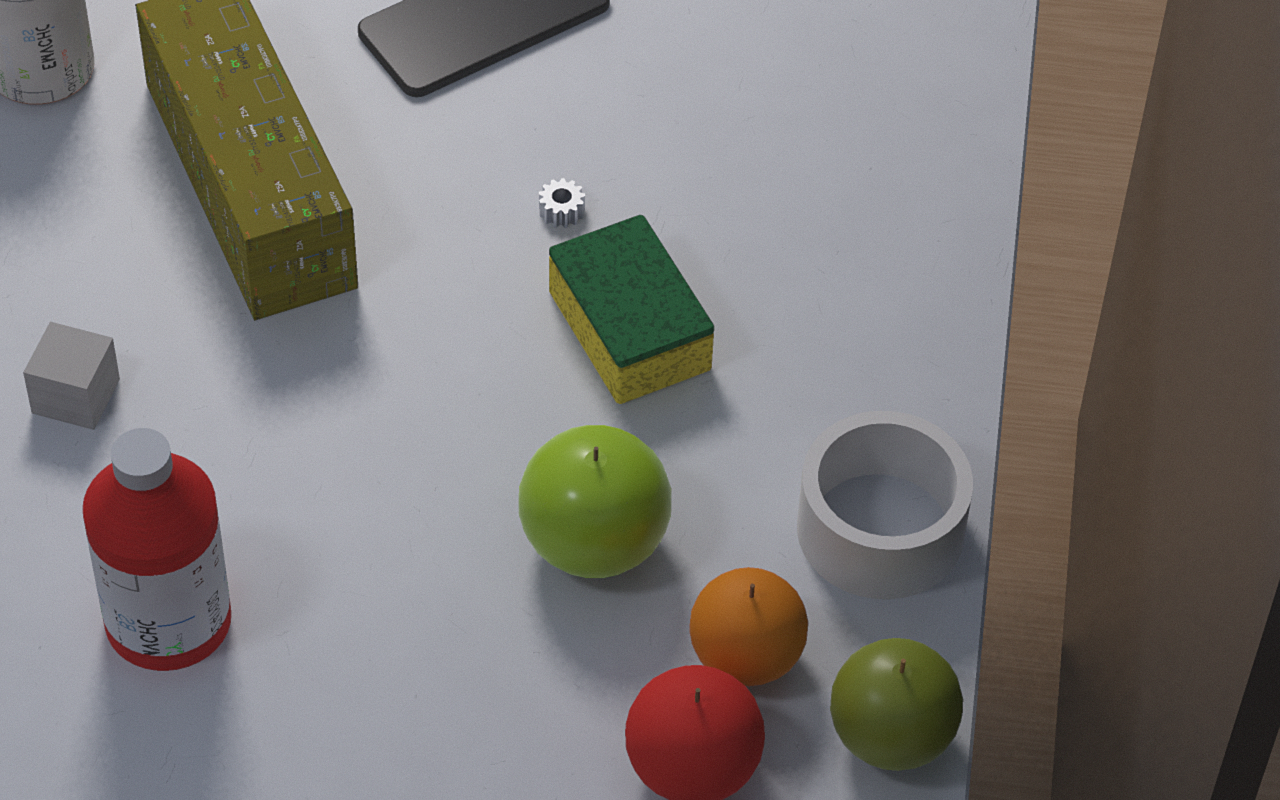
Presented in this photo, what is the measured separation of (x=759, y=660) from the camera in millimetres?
1737

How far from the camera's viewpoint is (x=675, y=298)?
6.180 feet

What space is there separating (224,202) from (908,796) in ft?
1.699

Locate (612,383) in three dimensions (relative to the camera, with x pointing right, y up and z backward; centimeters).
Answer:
(-1.6, 0.9, -188.0)

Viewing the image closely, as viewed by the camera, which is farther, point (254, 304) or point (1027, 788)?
point (1027, 788)

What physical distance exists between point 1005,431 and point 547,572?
1.004 meters

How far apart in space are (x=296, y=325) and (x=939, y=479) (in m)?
0.384

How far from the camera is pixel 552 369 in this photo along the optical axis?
1.902 meters

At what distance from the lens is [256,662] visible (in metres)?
1.778

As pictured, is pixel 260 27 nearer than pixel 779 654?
No

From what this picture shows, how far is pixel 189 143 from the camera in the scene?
76.36 inches

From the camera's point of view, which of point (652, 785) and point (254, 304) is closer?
point (652, 785)

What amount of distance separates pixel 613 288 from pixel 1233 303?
37.3 cm

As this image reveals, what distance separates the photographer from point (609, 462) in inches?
69.60

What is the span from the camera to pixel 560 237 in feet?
6.437

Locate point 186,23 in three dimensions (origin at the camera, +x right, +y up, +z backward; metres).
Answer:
(-0.269, 0.223, -1.960)

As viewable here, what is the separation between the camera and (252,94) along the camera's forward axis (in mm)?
1927

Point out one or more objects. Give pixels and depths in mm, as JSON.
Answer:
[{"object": "bottle", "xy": [157, 554], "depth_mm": 1689}, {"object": "box", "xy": [249, 152], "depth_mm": 1900}]
